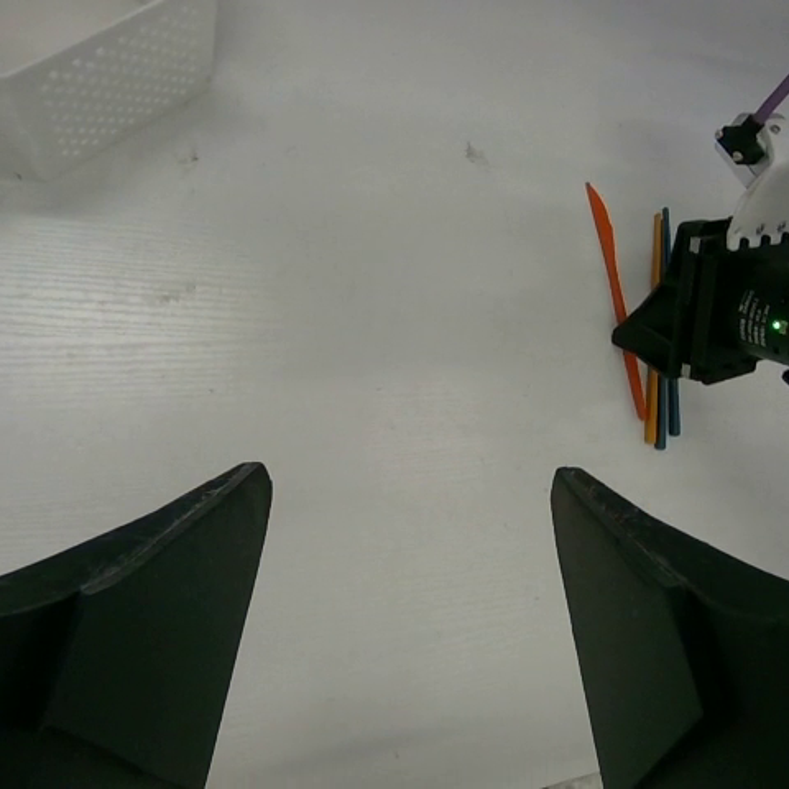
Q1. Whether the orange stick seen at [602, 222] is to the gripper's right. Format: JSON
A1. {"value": true}

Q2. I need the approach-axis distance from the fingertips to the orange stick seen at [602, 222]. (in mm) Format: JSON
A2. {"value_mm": 342}

